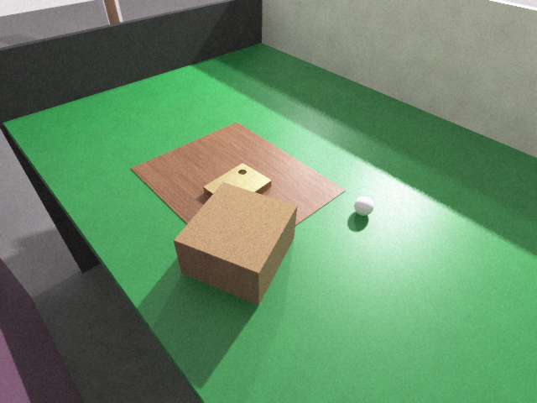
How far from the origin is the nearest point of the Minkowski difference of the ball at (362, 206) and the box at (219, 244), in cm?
around 15 cm
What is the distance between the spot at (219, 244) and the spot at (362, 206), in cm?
around 32 cm
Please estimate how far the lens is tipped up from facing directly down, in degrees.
around 47°
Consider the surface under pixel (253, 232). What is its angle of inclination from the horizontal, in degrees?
around 0°
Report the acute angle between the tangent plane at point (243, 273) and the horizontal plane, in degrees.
around 90°
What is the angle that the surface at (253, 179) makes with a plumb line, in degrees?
around 90°
